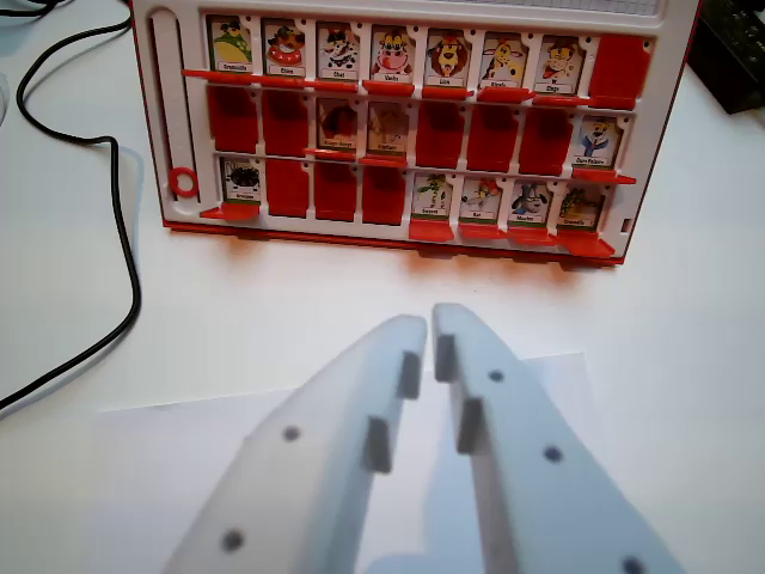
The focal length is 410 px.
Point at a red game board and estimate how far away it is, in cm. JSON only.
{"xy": [169, 120], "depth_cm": 25.5}
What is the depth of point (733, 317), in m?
0.271
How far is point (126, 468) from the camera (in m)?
0.233
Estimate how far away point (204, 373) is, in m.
0.255
